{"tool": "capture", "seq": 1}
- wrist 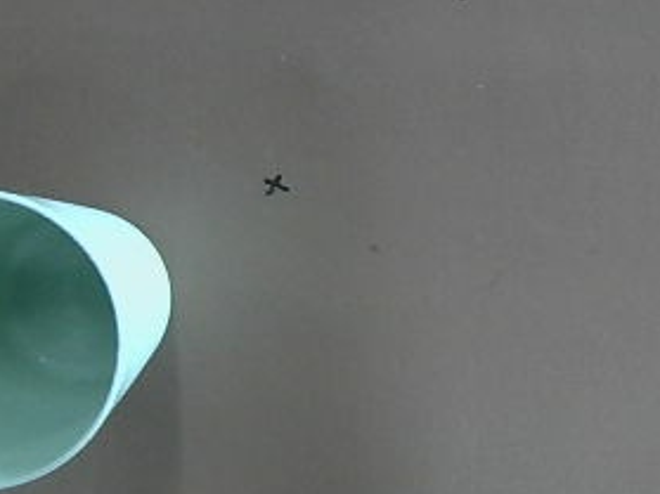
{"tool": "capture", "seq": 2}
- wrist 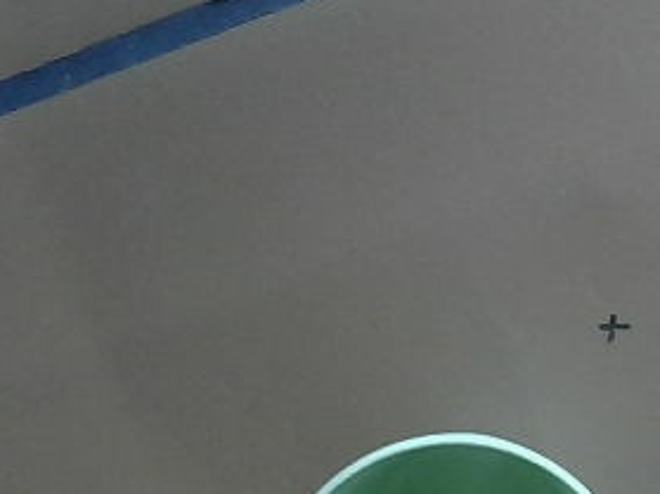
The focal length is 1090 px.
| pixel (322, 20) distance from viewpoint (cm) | 31 |
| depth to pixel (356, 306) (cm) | 31 |
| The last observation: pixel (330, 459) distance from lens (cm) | 31 |
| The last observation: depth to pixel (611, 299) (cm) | 30 |
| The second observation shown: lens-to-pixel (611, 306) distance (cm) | 30 |
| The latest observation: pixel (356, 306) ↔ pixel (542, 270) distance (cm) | 5 |
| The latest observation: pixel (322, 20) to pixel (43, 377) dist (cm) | 13 |
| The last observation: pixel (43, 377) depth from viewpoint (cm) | 32 |
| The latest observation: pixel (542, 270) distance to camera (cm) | 30 |
